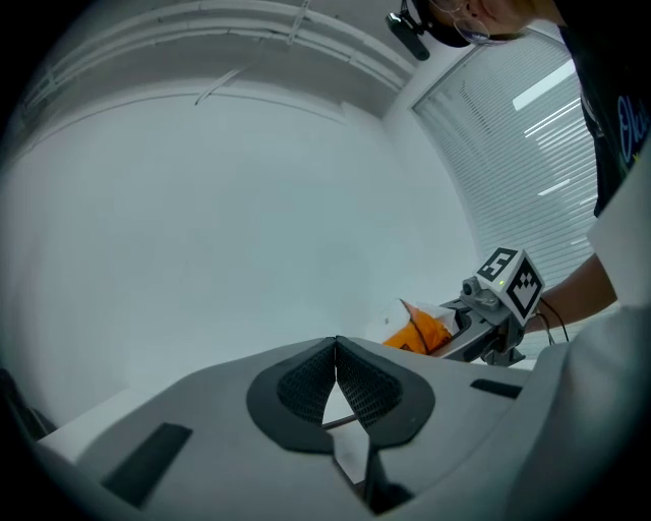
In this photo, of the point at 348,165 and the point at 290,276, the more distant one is the point at 348,165.
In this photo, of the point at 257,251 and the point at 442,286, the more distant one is the point at 442,286.
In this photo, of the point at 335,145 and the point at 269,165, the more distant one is the point at 335,145.
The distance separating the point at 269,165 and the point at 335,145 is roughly 0.463 m.
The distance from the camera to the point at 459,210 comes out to 0.701 m.
